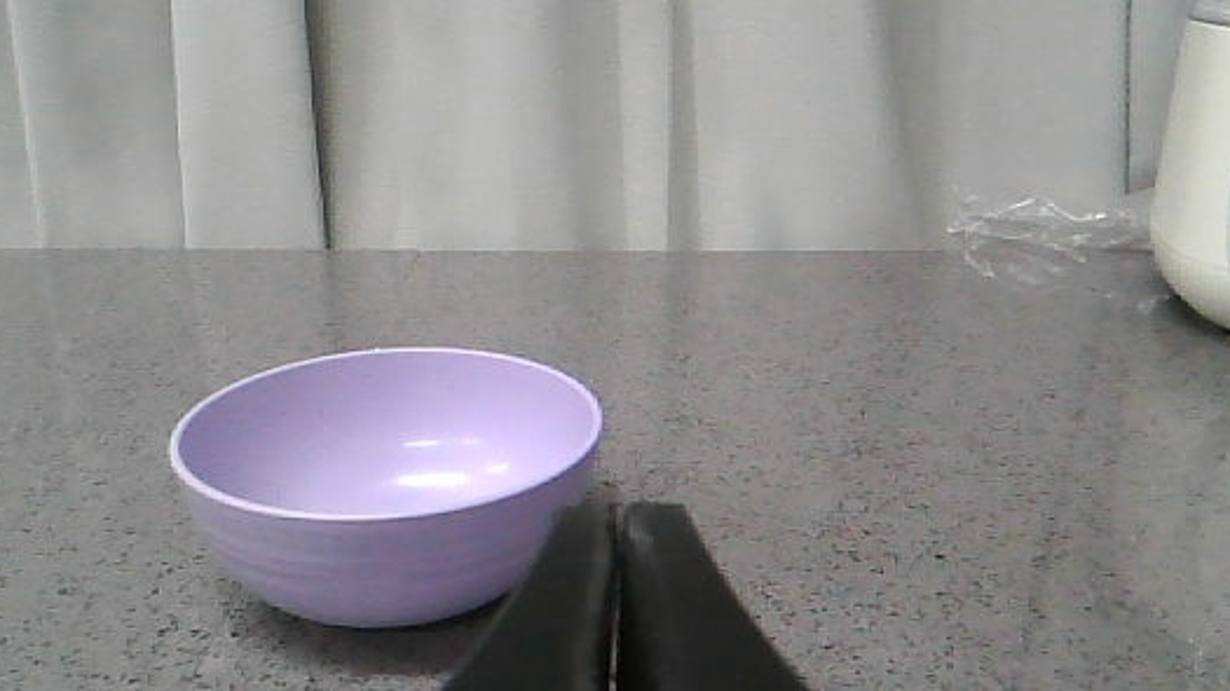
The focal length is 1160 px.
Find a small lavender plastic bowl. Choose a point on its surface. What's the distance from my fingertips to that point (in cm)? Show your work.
Where the fingertips would meet: pixel (624, 591), depth: about 12.0 cm
Small lavender plastic bowl: pixel (376, 488), depth: about 41.4 cm
Forward = object depth - fingertip depth = 41.4 - 12.0 = 29.4 cm
Right of the fingertips: about -8.8 cm
Down from the fingertips: about 3.7 cm
Total distance = sqrt(forward^2 + right^2 + down^2) = sqrt(29.4^2 + (-8.8)^2 + 3.7^2) = 30.9 cm
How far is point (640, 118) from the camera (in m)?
0.800
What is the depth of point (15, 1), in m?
0.744
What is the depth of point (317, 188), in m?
0.793
